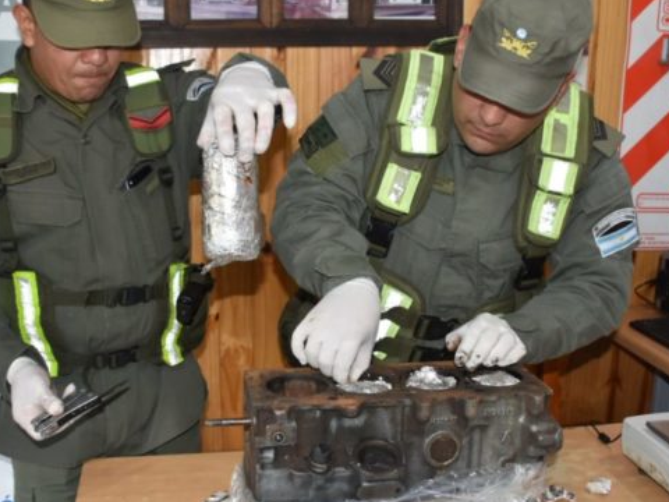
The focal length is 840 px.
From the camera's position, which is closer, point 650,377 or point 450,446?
point 450,446

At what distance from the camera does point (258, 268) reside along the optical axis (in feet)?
9.21

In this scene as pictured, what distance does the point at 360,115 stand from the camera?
6.25 feet

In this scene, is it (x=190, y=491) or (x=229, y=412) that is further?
(x=229, y=412)

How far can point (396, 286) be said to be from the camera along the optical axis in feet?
6.32

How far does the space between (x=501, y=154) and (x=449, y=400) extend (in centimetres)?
70

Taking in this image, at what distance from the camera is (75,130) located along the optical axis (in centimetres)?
180

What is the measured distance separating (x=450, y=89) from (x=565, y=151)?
0.28 metres

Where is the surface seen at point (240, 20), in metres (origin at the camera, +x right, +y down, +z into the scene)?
(-0.29, -0.71, 2.56)

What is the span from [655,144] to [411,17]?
1.03 metres

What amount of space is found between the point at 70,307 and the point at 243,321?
1.07 m

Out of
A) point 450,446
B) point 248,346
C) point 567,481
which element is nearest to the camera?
point 450,446

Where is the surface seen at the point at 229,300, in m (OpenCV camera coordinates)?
(-0.36, 0.17, 2.80)

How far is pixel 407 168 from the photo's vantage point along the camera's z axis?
72.9 inches

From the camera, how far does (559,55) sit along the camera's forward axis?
164 centimetres

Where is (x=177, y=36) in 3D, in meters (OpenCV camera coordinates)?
(-0.48, -0.65, 2.54)

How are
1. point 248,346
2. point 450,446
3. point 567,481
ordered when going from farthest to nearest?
1. point 248,346
2. point 567,481
3. point 450,446

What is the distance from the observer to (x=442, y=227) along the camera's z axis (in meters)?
1.92

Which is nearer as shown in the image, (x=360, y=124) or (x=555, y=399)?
(x=360, y=124)

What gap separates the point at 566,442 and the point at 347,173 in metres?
0.80

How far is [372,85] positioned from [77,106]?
0.65m

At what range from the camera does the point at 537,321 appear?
175cm

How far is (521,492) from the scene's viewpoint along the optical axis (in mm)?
1508
